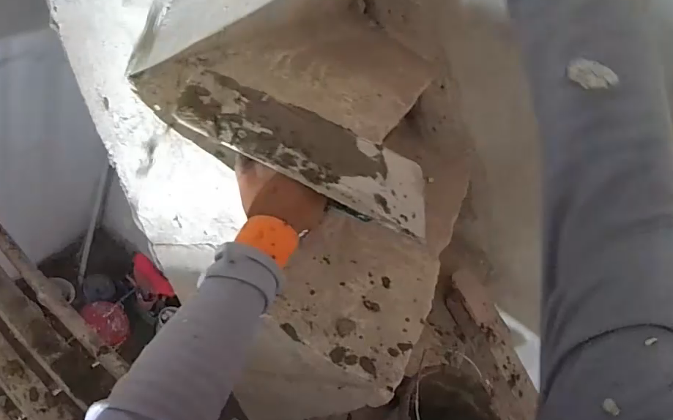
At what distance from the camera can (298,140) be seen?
1.521ft

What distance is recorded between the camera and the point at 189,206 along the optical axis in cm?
55.5

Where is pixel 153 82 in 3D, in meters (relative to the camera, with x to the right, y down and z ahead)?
(-0.228, -0.160, 0.516)

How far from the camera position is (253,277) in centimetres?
41.0

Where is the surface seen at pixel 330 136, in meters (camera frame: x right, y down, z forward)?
(-0.006, -0.080, 0.495)

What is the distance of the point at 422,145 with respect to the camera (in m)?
1.174

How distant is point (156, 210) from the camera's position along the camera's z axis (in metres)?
0.581

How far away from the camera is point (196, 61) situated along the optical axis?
60.3 cm

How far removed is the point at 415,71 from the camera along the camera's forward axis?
1.038 m

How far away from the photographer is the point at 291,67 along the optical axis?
0.744m

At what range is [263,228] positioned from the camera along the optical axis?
43.9cm
